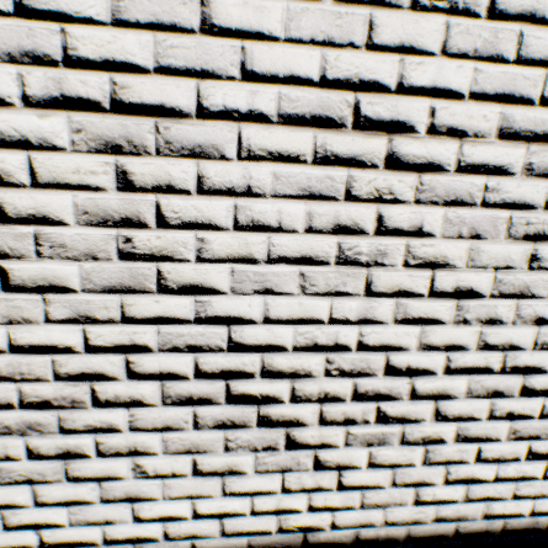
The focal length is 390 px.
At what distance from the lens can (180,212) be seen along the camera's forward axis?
129cm

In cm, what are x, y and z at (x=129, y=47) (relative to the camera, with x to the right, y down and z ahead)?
(-42, -66, 112)

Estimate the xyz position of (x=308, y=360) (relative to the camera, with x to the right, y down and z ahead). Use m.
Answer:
(0.13, 0.34, 1.56)

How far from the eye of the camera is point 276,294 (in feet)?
4.75

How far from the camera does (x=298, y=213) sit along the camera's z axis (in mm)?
1368

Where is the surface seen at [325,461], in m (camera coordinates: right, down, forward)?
(0.22, 0.81, 1.73)

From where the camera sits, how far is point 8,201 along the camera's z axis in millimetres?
1188

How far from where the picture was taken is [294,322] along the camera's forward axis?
58.9 inches

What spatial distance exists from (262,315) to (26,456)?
1.07m

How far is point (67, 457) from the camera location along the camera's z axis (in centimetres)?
151

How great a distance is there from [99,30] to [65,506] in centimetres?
176

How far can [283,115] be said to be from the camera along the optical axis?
1.26 metres

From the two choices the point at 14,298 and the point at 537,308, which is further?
the point at 537,308

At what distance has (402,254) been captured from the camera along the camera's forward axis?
1487 millimetres

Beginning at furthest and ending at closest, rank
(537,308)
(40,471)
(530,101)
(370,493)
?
1. (370,493)
2. (537,308)
3. (40,471)
4. (530,101)

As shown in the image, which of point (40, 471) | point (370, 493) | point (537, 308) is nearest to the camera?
point (40, 471)

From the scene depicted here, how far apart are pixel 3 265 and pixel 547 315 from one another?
2065 mm

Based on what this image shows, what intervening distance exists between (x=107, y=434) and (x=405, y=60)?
1700mm

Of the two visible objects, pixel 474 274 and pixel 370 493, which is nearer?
pixel 474 274

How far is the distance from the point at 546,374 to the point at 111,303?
183 cm

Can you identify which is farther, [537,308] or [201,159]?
[537,308]

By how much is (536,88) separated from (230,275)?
1.21 metres

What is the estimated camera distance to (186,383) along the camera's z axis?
4.92ft
